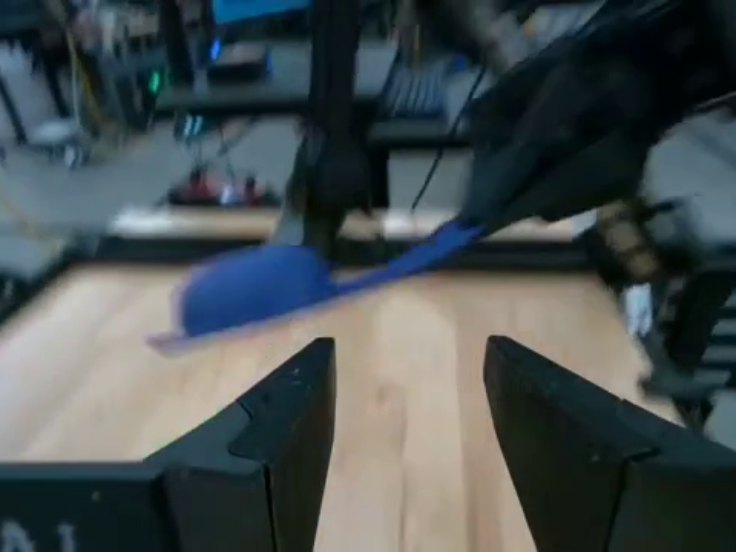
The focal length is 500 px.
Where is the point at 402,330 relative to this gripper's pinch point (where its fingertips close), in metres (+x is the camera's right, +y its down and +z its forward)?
(0.028, 0.040, 0.442)

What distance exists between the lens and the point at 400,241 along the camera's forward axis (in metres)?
0.687

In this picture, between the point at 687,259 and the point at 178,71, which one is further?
the point at 178,71

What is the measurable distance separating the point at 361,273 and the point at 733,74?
1.624 feet

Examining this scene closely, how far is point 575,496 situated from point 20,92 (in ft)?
16.613

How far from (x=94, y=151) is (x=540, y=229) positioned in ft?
13.581

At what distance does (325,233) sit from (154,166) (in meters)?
3.333

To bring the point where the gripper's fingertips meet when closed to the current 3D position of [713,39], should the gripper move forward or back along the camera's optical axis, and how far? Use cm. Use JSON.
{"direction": "forward", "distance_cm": 7.6}

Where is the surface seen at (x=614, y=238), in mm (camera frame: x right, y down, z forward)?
(121, -18, 244)

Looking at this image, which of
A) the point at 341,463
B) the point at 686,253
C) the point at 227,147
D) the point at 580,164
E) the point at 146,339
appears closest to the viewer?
the point at 580,164

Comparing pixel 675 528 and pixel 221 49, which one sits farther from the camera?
pixel 221 49

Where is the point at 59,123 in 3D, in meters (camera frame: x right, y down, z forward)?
(-2.566, -1.267, 4.096)

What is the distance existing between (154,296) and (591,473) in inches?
25.29

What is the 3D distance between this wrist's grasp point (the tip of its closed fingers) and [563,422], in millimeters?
42

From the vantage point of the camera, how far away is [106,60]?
398.9 centimetres

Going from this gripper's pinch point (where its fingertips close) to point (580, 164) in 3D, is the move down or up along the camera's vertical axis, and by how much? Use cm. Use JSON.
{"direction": "up", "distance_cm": 6.7}

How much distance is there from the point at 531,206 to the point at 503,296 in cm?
41.1

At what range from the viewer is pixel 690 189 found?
110.92 inches

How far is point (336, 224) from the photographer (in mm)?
654

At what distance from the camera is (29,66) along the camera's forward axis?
12.626 ft

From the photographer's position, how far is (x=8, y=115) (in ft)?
12.912

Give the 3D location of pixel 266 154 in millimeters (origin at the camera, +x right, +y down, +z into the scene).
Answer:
(-622, -744, 3037)

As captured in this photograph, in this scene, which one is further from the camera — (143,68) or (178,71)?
(143,68)

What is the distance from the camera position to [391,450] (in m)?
0.414

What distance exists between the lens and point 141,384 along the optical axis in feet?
1.628

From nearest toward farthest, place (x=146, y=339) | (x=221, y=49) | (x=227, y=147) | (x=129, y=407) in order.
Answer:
(x=129, y=407), (x=146, y=339), (x=221, y=49), (x=227, y=147)

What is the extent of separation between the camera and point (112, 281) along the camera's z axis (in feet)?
2.198
